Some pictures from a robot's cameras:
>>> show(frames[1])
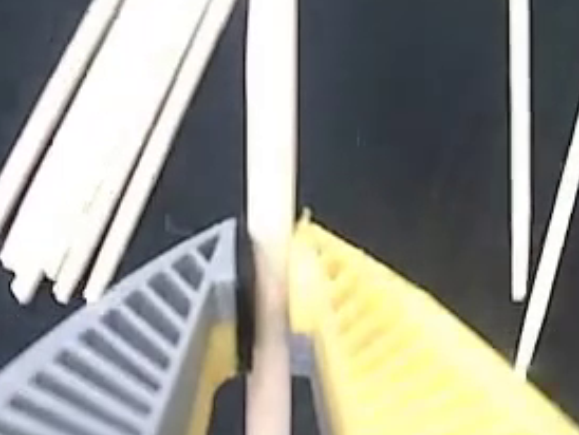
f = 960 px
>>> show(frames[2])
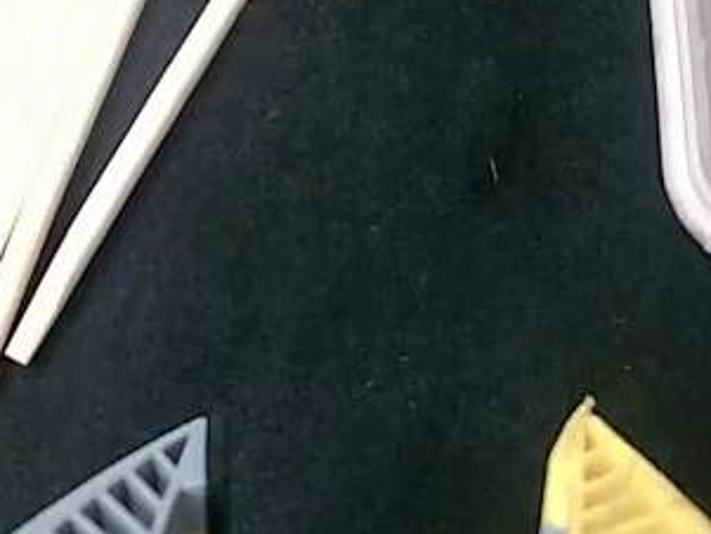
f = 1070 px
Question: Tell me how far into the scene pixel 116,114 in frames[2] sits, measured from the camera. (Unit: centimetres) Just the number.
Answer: 19.1

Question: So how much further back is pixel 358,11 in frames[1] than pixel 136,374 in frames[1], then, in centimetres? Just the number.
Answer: 21.7

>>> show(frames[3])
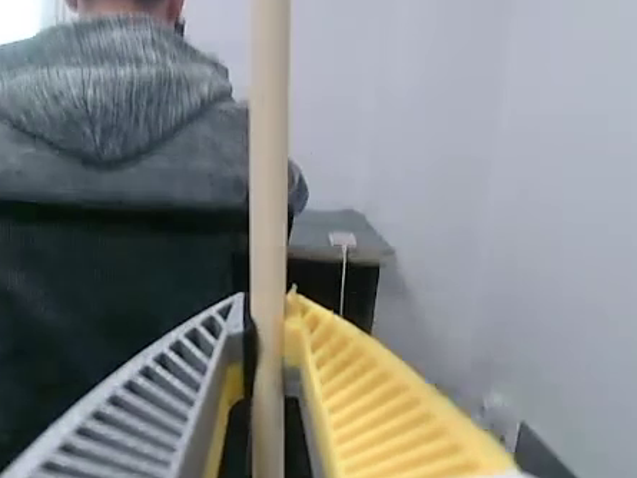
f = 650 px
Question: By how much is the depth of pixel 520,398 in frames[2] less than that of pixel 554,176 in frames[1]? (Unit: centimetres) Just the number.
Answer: 15.1

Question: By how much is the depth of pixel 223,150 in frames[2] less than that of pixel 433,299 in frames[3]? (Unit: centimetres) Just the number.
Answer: 153.4

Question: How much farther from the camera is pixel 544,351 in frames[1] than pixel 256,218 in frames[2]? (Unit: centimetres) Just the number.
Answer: 13.6

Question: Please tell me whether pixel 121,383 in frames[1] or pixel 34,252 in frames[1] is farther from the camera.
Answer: pixel 34,252 in frames[1]

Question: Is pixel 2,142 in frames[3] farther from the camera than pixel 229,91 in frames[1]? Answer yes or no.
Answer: yes

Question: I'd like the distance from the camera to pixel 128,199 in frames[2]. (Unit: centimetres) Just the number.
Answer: 18.5

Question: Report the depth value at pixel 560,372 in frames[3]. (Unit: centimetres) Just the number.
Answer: 130.5

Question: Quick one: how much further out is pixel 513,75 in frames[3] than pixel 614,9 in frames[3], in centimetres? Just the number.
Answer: 33.2

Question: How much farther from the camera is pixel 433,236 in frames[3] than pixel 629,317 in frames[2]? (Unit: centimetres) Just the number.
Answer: 152.7

